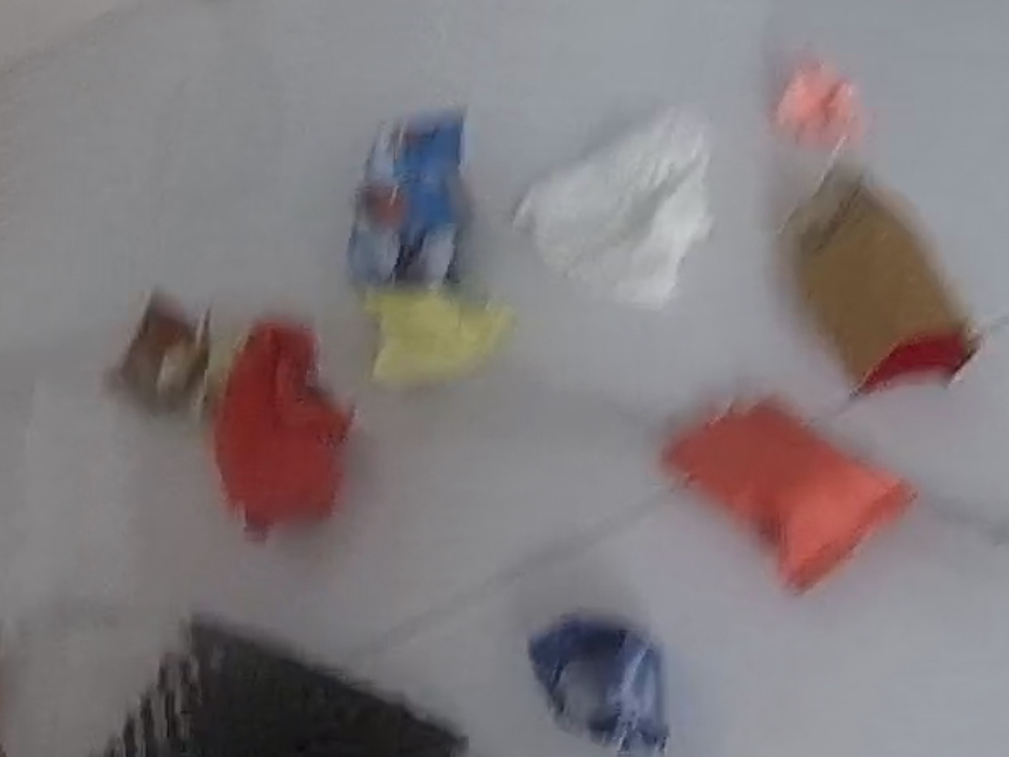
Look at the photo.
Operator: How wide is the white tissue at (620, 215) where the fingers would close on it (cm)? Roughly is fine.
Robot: My estimate is 8 centimetres.
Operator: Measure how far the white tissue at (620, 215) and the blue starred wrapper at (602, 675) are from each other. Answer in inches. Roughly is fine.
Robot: The distance is about 9 inches.
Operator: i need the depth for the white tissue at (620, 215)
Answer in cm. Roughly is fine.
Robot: It's roughly 45 centimetres from the lens.
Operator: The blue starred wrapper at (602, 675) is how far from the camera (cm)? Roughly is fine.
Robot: I'd estimate 30 centimetres.
